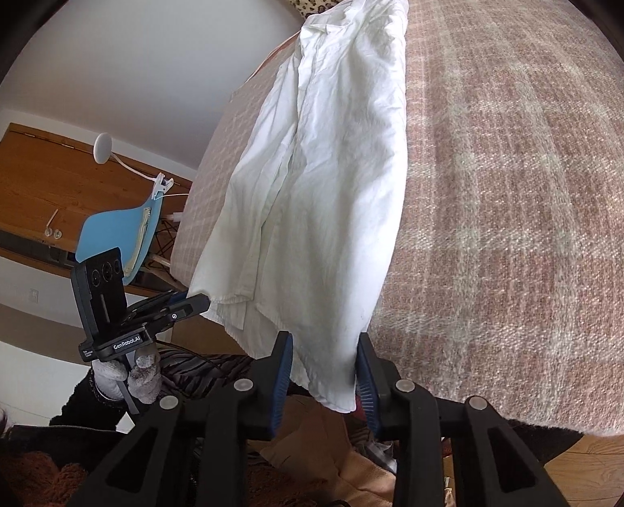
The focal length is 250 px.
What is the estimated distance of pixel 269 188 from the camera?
20.9 cm

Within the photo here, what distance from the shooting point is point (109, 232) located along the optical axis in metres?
0.88

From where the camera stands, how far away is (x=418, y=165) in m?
0.13

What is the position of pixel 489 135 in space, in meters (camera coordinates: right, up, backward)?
(0.094, 0.067, -0.099)

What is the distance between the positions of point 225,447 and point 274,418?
2.0 centimetres

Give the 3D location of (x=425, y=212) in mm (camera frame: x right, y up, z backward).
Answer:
(59, 23, -121)

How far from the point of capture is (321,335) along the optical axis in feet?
0.44

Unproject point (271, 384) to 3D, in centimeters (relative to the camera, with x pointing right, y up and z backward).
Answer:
(-1.4, -4.5, -7.7)

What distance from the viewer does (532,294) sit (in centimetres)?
7.2

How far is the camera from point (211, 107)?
38.24 inches

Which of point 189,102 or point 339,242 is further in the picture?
point 189,102

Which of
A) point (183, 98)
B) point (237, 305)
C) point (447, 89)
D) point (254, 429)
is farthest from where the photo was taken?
point (183, 98)

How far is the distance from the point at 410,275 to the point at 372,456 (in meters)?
0.37

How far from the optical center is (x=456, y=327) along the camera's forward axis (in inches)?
3.75

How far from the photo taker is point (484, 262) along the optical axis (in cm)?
9.2

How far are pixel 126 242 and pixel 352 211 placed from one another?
3.880ft

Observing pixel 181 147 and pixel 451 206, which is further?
pixel 181 147

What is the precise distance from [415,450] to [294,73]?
34.1 cm

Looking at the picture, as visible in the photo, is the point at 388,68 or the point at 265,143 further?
the point at 265,143

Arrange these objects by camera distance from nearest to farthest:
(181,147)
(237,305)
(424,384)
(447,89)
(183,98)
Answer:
(424,384) < (447,89) < (237,305) < (183,98) < (181,147)

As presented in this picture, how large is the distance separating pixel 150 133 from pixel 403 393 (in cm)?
174.1

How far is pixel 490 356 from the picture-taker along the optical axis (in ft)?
0.26

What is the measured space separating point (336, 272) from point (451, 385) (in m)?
0.08
